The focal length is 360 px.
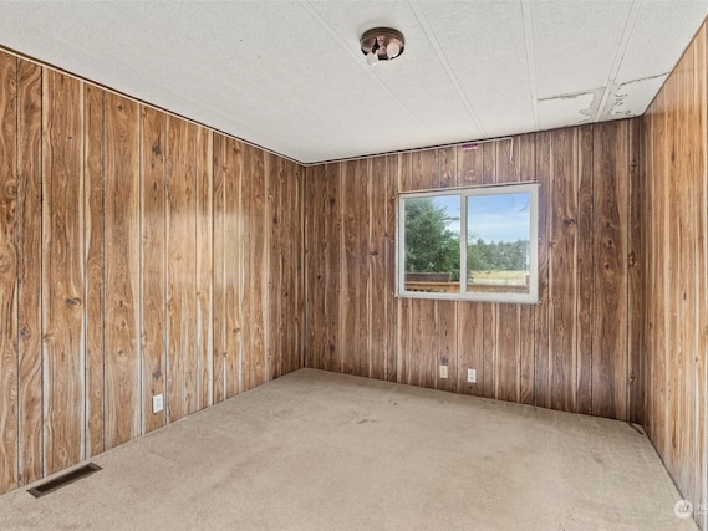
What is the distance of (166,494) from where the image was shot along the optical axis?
2.03 meters

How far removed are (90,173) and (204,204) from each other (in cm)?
88

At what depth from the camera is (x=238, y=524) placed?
1.79 meters

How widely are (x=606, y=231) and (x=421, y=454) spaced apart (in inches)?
89.1

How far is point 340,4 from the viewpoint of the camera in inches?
62.1

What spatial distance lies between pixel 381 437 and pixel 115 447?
5.97ft

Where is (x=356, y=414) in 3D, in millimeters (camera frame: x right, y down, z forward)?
(27, 1249, 3035)

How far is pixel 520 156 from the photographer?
10.4 ft

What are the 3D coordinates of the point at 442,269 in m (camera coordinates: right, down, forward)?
(0.89, 0.04, 3.61)

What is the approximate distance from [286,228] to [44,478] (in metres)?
2.78

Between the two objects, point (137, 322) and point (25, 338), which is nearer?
point (25, 338)

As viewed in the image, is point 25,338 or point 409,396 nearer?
point 25,338

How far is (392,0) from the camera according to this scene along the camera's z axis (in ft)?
5.06

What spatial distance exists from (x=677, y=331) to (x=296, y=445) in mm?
2446

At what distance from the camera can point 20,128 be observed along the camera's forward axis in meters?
2.11

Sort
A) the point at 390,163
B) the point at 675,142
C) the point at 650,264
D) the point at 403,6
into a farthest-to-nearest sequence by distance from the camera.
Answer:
the point at 390,163, the point at 650,264, the point at 675,142, the point at 403,6

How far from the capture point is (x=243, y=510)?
1.88m

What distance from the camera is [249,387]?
12.0ft

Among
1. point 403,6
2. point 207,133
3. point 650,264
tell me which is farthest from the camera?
point 207,133

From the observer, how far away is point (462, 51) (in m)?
1.91

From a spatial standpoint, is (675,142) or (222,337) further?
(222,337)

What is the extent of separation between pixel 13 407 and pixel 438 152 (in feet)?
12.0

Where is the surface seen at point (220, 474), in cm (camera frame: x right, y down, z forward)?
(-79, 125, 220)
